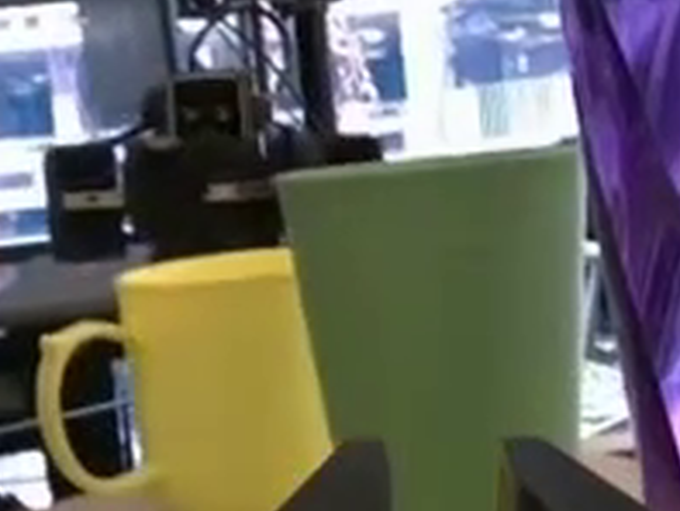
From the look of it, the surface at (170, 274) is 20.5 in from the camera.
The depth of the surface at (281, 236) is 24.6 in.
Comparing the surface at (181, 422) and the surface at (357, 391), the smaller distance from the camera belongs to the surface at (357, 391).
In camera coordinates, the surface at (284, 39) has a depth of 60.8 in.
